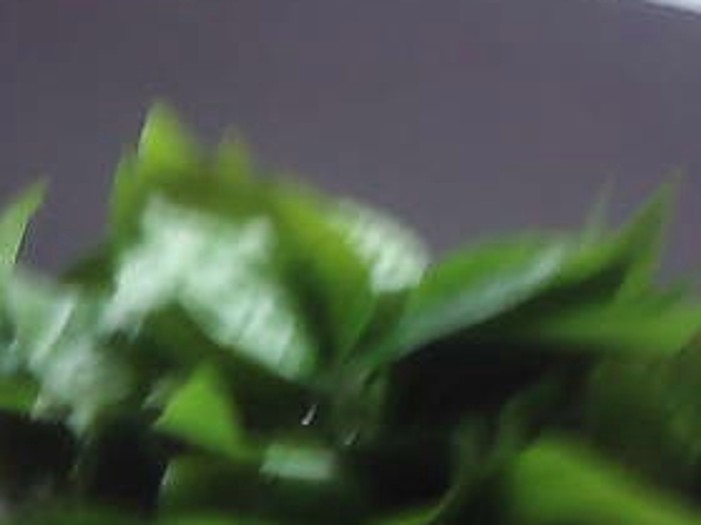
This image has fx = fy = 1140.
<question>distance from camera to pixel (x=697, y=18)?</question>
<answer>67.5 centimetres</answer>
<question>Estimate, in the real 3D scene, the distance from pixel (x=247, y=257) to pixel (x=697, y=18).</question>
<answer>48.5 centimetres</answer>
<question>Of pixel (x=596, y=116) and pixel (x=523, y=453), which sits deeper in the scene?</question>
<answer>pixel (x=596, y=116)</answer>
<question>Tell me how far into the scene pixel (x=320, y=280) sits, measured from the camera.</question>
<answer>27.1 centimetres</answer>
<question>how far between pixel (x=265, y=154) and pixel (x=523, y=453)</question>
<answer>44.9 centimetres</answer>
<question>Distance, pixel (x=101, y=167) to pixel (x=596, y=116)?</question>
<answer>28.3 centimetres</answer>
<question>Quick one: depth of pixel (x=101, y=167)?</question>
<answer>60.6 centimetres</answer>
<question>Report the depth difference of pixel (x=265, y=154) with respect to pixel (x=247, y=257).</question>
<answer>37.2 centimetres</answer>
